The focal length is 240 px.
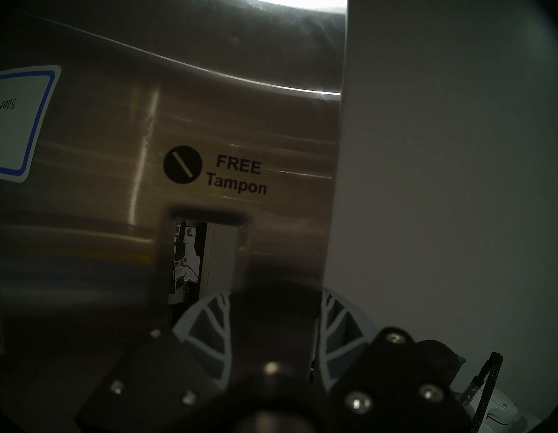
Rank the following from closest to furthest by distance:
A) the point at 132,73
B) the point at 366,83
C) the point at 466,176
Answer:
the point at 132,73, the point at 466,176, the point at 366,83

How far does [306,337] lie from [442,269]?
1.180 feet

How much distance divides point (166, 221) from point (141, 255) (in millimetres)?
17

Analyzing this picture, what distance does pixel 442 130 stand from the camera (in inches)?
14.75

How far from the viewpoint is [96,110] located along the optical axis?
0.083 meters

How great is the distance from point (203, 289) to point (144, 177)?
0.710 feet

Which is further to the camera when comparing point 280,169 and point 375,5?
point 375,5

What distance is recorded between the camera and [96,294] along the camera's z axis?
0.270ft

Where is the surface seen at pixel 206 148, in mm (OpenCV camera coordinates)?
(-30, -28, 96)

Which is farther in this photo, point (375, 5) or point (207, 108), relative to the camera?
point (375, 5)

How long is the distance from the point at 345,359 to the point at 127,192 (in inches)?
3.88

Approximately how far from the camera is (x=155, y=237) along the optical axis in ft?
0.295

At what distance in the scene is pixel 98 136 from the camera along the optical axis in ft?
0.274

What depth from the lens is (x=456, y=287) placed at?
337mm

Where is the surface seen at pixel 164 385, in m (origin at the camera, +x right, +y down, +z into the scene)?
(-0.030, 0.044, 0.054)

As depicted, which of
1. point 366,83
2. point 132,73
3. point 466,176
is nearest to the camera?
point 132,73

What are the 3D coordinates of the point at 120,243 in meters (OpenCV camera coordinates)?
(-0.062, 0.010, 0.086)

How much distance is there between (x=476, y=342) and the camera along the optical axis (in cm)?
30.3

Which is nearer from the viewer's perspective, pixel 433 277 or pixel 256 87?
pixel 256 87

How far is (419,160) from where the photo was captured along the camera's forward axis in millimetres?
391

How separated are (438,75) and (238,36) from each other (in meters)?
0.457

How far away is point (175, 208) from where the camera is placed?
0.303 feet
